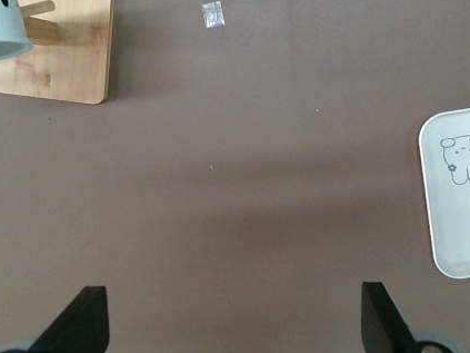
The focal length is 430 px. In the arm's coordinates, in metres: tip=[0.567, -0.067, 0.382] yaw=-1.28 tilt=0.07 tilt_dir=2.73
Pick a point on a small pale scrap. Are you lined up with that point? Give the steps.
Small pale scrap: at (212, 11)
Where the gripper would land: (271, 135)
Offset right in the image ≈ -0.068 m
Offset up in the image ≈ 0.155 m
Image right, in the arm's axes = (cos(yaw), sin(yaw)) = (cos(-1.28), sin(-1.28)) = (0.287, -0.958)
Image up, in the arm's axes = (-sin(yaw), cos(yaw)) = (0.958, 0.287)
Move = offset right * image right + offset up * image up = -0.068 * (0.287, -0.958) + 0.155 * (0.958, 0.287) = (0.129, 0.110) m
Target = tip + move = (0.567, -0.067) + (0.129, 0.110) = (0.696, 0.043) m
Distance to move = sqrt(0.129^2 + 0.110^2) = 0.170 m
Lined up (within 0.02 m)? 0.170 >= 0.02, so no
